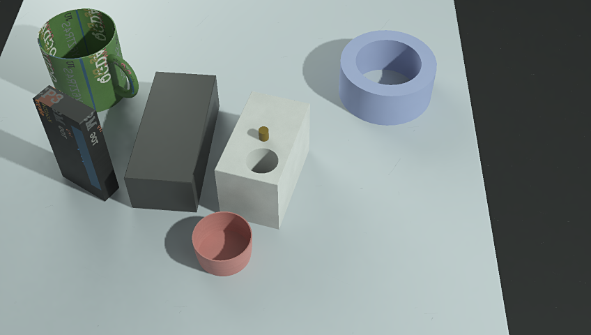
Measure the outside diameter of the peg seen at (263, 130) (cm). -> 1 centimeter
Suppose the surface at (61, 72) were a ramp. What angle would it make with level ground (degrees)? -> 89 deg
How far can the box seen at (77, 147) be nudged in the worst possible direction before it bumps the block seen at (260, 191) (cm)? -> 12 centimeters
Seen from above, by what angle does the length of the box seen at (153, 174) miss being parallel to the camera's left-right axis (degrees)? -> 85 deg
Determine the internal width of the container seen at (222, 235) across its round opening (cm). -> 6 centimeters
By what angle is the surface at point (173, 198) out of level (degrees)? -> 90 deg
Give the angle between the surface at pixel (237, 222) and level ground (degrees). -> 87 deg
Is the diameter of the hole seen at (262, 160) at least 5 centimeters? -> no
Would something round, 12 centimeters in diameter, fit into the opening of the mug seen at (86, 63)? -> no
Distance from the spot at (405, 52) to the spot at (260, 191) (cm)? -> 28 centimeters
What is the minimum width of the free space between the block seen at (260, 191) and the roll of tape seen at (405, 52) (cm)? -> 8 centimeters
